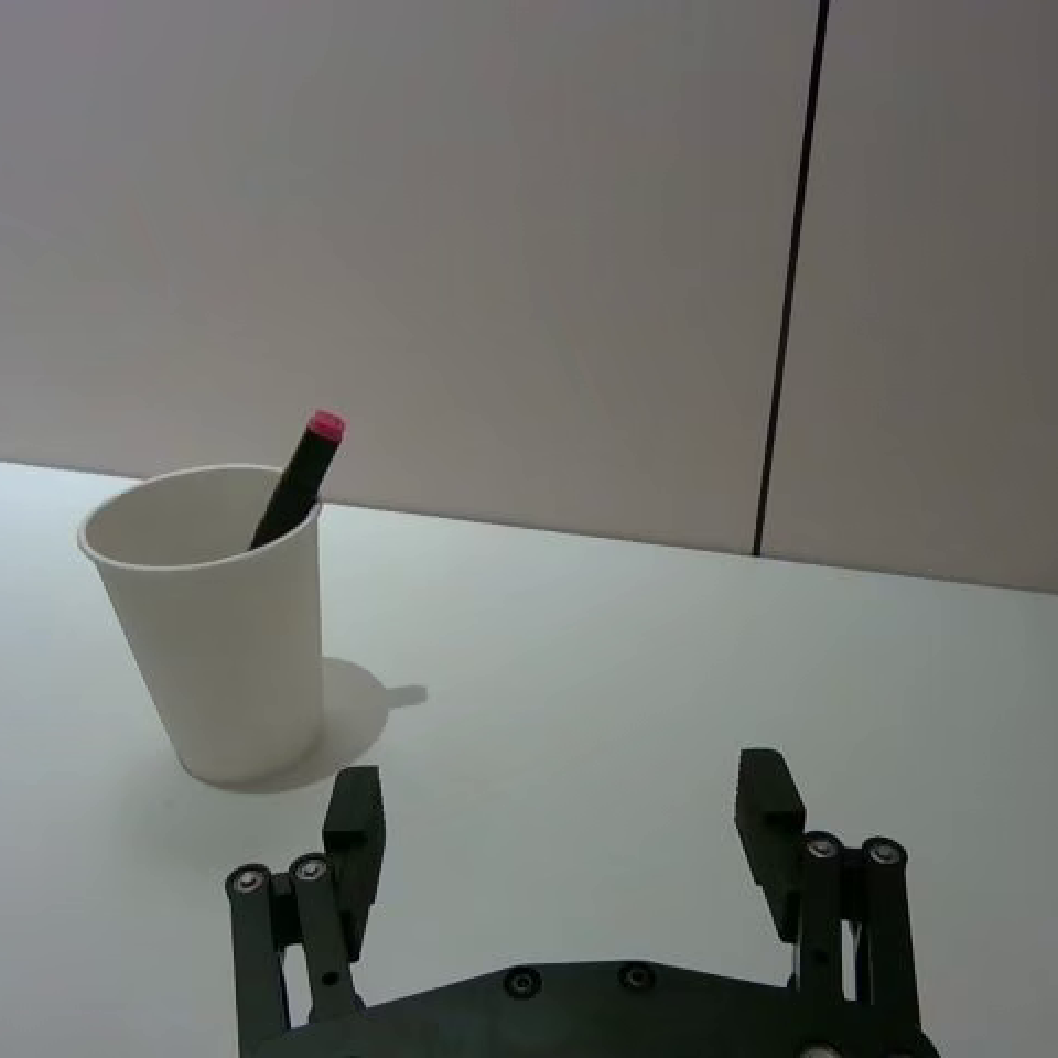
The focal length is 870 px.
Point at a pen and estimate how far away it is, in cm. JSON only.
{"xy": [296, 486], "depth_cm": 32.5}
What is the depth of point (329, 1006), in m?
0.12
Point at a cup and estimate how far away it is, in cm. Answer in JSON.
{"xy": [236, 651], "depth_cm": 31.4}
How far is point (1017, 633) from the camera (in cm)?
43.4
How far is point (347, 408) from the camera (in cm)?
53.7
